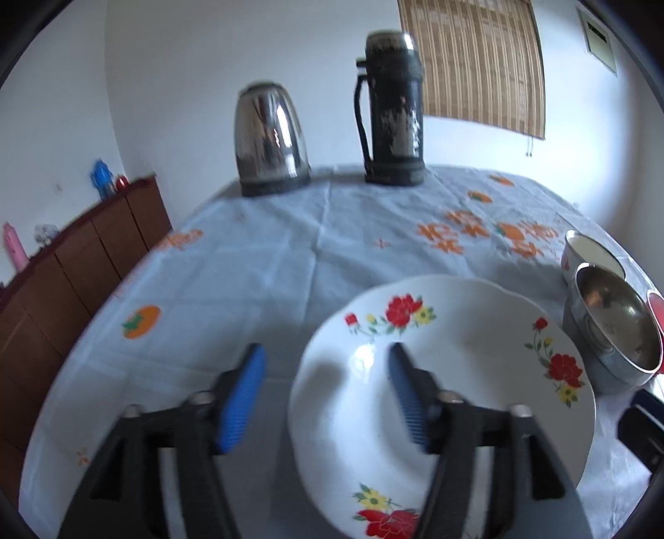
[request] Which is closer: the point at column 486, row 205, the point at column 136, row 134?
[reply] point at column 486, row 205
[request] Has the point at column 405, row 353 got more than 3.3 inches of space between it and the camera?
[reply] Yes
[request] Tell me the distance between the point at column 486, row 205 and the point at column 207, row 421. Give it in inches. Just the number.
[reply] 19.7
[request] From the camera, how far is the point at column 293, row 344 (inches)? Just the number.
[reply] 7.6
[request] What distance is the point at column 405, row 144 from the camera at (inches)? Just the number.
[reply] 16.2
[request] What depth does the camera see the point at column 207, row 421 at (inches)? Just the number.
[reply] 2.6
